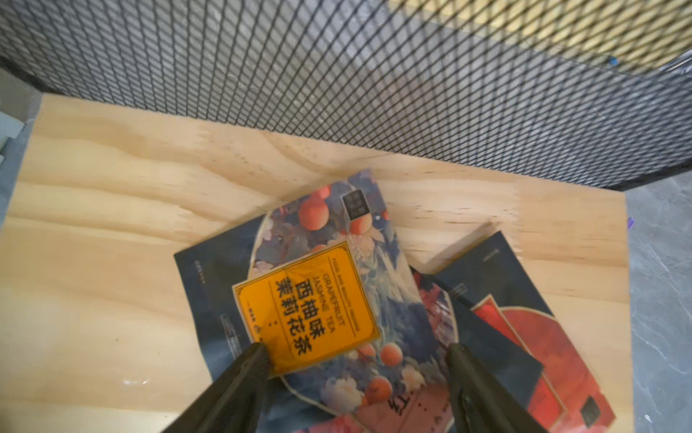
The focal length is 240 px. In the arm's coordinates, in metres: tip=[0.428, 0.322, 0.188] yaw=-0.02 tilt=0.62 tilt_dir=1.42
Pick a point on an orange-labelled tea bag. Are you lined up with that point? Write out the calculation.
Orange-labelled tea bag: at (306, 300)
Where the gripper would land if lowered vertically: (354, 356)
Error right in the image ≈ -0.019 m
Error up in the image ≈ 0.020 m
Image right, in the arm's axes = (cos(yaw), sin(yaw)) = (cos(-0.02), sin(-0.02)) = (1.000, -0.020)
Image up, in the arm's axes = (-sin(yaw), cos(yaw)) = (0.020, 1.000)
Move = error right × image right + error up × image up = -0.019 × (1.000, -0.020) + 0.020 × (0.020, 1.000) = (-0.019, 0.020) m
New position = tip + move = (0.428, 0.322) + (-0.019, 0.020) = (0.409, 0.342) m
Length of the move = √((-0.019)² + 0.020²) = 0.028 m
Lined up (within 0.02 m)? 0.028 ≥ 0.02, so no
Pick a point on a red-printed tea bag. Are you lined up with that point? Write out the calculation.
Red-printed tea bag: at (523, 337)
Where the gripper would land if lowered vertically: (354, 356)
Error right in the image ≈ 0.074 m
Error up in the image ≈ 0.004 m
Image right, in the arm's axes = (cos(yaw), sin(yaw)) = (cos(-0.02), sin(-0.02)) = (1.000, -0.020)
Image up, in the arm's axes = (-sin(yaw), cos(yaw)) = (0.020, 1.000)
Move = error right × image right + error up × image up = 0.074 × (1.000, -0.020) + 0.004 × (0.020, 1.000) = (0.074, 0.003) m
New position = tip + move = (0.428, 0.322) + (0.074, 0.003) = (0.502, 0.325) m
Length of the move = √(0.074² + 0.003²) = 0.074 m
Lined up (within 0.02 m)? 0.074 ≥ 0.02, so no
